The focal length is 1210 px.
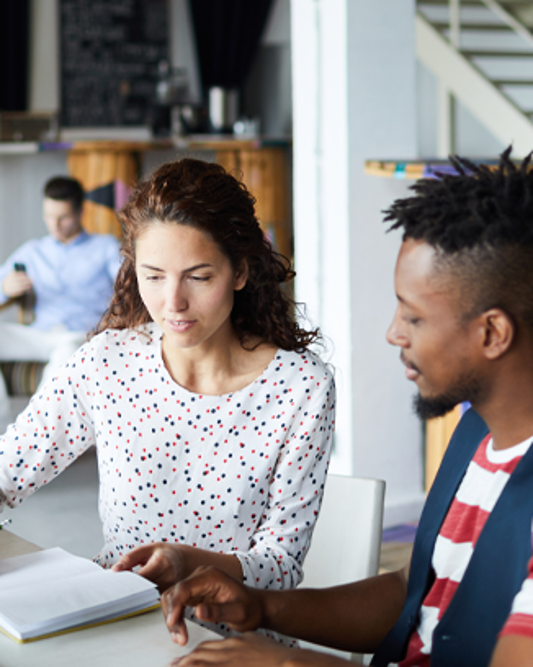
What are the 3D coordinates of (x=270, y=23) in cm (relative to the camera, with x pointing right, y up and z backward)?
(3, 243, -934)

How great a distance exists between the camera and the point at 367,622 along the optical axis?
5.02ft

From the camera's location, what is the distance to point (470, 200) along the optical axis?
1235mm

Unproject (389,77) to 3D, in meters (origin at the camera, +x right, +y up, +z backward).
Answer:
(0.37, 0.77, -3.63)

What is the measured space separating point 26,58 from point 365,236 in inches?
215

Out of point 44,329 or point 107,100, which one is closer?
point 44,329

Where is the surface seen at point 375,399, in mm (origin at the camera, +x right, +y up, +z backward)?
(326, -198, -3671)

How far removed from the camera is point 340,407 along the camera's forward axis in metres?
3.64

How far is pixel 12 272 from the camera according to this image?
494 centimetres

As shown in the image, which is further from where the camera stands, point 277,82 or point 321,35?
point 277,82

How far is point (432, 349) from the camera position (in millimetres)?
1233

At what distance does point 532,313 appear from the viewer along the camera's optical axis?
1.22 meters

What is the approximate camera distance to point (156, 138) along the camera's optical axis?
7.96 metres

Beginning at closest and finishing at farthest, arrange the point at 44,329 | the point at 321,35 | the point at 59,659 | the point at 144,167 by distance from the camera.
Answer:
the point at 59,659, the point at 321,35, the point at 44,329, the point at 144,167

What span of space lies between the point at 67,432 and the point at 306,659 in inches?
30.1

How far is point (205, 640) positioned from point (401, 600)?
31 cm

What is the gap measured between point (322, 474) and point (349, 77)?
203 centimetres

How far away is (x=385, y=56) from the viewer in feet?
11.9

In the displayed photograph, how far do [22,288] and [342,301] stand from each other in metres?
1.80

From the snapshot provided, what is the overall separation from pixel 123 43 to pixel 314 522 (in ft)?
24.6

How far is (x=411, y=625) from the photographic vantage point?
1.39 metres

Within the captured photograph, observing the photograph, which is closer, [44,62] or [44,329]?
[44,329]

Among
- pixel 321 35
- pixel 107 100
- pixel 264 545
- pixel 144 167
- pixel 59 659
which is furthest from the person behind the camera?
pixel 107 100
